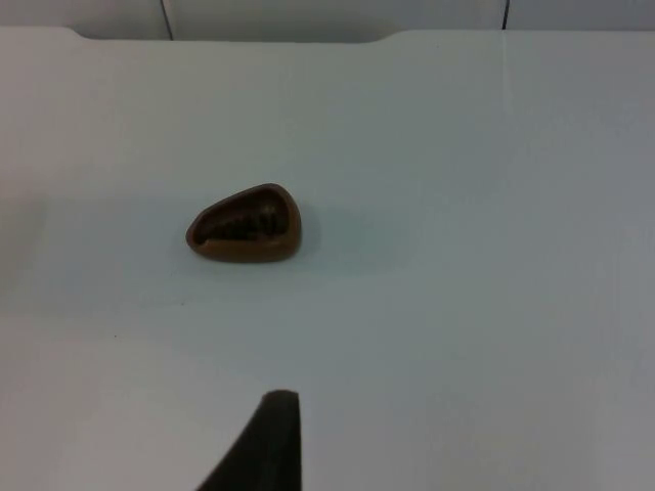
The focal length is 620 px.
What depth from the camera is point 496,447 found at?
395mm

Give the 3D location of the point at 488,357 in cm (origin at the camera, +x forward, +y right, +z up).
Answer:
(43.7, 11.3, -6.6)

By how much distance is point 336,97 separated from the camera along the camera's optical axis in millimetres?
648

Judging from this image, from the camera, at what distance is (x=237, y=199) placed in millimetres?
520

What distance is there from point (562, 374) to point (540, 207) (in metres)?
0.162

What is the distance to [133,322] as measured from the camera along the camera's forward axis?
1.562 feet

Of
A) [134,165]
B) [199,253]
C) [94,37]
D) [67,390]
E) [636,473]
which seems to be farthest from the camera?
[94,37]

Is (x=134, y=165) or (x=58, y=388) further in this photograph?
(x=134, y=165)

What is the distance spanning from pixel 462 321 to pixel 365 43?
390 mm

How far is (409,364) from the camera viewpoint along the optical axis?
17.22 inches

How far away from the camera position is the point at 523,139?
587mm

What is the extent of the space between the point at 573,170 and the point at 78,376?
0.440 meters

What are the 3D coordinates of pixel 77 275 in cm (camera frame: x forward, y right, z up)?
(51.1, -20.2, -1.0)

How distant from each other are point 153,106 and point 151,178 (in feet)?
0.373

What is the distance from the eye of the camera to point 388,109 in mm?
629

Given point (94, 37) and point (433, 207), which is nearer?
point (433, 207)

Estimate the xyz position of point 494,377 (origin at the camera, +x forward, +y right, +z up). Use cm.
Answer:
(42.7, 11.5, -7.8)

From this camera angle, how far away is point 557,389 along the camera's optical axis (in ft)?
1.373

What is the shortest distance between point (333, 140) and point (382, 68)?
13.1 cm

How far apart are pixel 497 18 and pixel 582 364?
0.442 meters

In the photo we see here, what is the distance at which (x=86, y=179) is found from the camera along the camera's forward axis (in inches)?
23.12

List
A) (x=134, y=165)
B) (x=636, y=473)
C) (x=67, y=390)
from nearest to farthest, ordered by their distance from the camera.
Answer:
(x=636, y=473) → (x=67, y=390) → (x=134, y=165)

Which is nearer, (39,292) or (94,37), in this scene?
(39,292)
